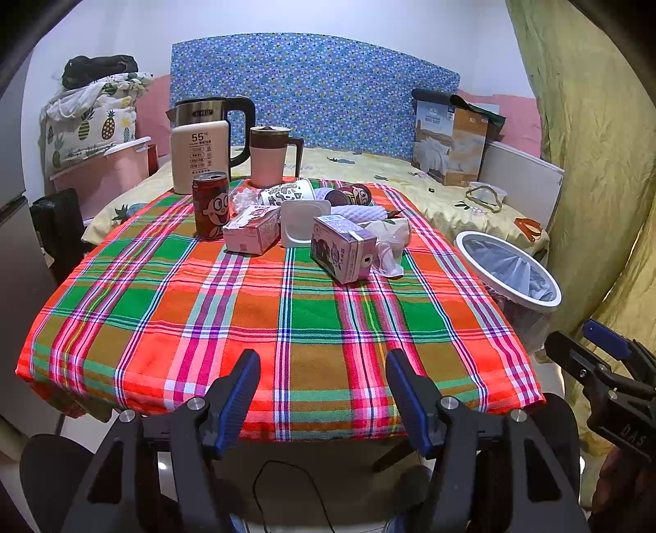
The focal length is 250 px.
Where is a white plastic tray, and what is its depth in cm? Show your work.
Position in the image: (304, 221)
Edge pixels: (305, 200), (306, 247)
Size in pixels = √((306 − 305)² + (247 − 200)²) = 47 px
Actual size ≈ 6.1 cm
Depth = focal length × actual size / size in pixels = 250 × 6.1 / 47 = 32.4 cm
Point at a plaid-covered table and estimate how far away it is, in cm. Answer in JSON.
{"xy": [254, 312], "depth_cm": 22.0}
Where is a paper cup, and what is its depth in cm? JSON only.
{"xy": [287, 192], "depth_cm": 36.7}
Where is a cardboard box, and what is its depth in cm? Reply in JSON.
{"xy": [451, 139], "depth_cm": 110.7}
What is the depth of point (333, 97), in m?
1.25
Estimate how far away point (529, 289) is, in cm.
41.7
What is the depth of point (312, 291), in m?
0.25
